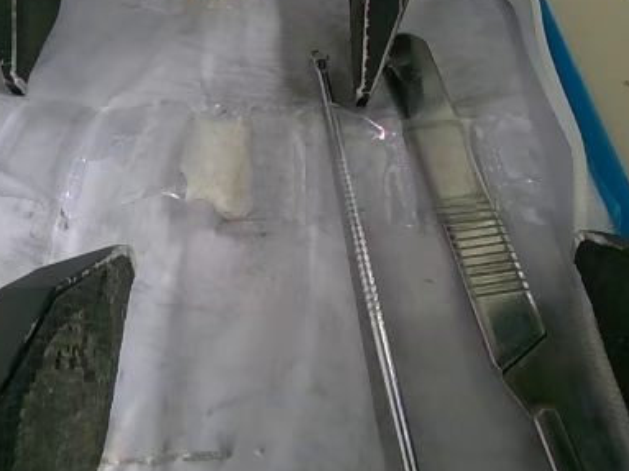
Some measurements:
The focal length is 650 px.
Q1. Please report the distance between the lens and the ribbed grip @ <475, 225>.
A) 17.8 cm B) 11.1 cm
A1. B) 11.1 cm

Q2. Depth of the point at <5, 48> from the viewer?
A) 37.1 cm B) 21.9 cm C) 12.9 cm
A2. C) 12.9 cm

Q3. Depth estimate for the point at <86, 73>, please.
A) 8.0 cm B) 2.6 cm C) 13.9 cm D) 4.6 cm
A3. C) 13.9 cm

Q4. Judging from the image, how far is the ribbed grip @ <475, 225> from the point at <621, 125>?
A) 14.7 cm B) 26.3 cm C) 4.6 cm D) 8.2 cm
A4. C) 4.6 cm

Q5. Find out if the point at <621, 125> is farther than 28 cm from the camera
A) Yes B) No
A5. B) No

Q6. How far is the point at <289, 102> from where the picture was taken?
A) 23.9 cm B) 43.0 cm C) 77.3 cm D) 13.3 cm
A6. D) 13.3 cm

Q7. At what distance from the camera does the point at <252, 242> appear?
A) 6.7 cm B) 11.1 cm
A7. B) 11.1 cm

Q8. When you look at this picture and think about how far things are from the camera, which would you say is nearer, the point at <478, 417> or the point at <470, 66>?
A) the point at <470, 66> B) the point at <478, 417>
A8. B) the point at <478, 417>

